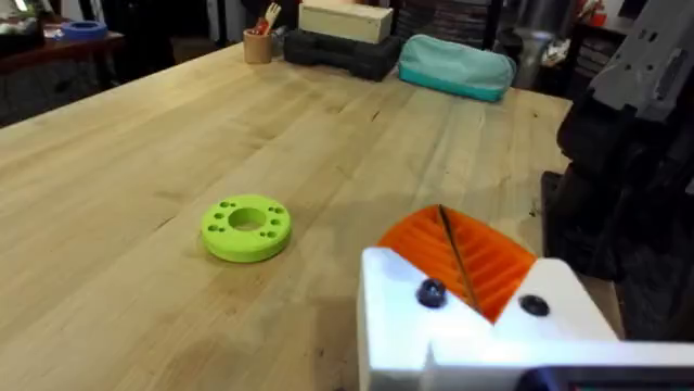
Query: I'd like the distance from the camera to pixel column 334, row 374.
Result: 29.5 cm
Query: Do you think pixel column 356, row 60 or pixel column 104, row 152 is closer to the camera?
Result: Pixel column 104, row 152
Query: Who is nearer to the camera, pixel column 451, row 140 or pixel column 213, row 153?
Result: Pixel column 213, row 153
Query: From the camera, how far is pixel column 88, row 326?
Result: 30.7 cm
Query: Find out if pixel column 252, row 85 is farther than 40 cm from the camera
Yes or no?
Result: Yes
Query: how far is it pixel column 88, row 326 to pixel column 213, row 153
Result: 27.9 cm
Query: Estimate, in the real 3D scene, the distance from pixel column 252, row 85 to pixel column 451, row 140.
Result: 38.7 cm
